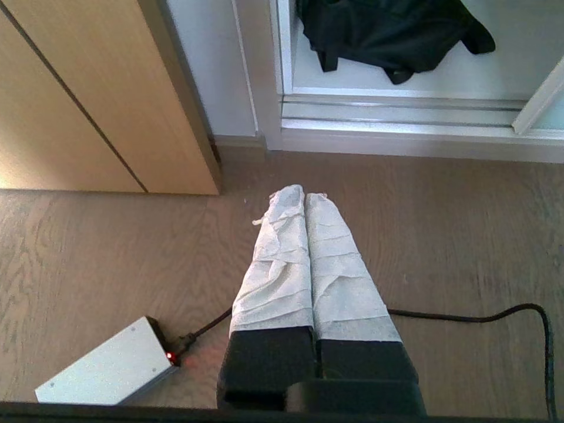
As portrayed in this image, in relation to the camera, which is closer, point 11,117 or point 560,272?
point 11,117

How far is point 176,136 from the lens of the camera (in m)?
0.614

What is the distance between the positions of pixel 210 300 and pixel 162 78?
1.361ft

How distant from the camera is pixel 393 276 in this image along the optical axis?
0.733 meters

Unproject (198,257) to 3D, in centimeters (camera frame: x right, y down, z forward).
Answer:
(-16.9, 9.2, 76.1)

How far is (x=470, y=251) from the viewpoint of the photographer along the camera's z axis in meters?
0.750

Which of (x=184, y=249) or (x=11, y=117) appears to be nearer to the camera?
(x=11, y=117)

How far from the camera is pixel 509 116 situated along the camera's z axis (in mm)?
786

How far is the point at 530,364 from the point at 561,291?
0.506 feet

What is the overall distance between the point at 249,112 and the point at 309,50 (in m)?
0.240

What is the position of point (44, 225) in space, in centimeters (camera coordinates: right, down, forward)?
(-51.6, 3.0, 80.0)

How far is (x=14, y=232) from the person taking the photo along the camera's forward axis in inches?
31.27

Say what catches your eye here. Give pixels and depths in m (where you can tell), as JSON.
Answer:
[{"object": "black cable", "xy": [476, 321]}, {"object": "small silver box", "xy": [108, 373], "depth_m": 0.615}, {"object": "wood floor", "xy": [34, 264], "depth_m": 0.762}, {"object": "beige cabinet", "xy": [64, 100], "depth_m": 0.535}]

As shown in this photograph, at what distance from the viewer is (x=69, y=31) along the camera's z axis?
43.0cm

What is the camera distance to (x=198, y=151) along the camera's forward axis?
25.70 inches

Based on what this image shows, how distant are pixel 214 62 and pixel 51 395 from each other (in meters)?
0.609

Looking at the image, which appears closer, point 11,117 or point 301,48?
point 11,117

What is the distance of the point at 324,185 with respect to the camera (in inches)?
32.50
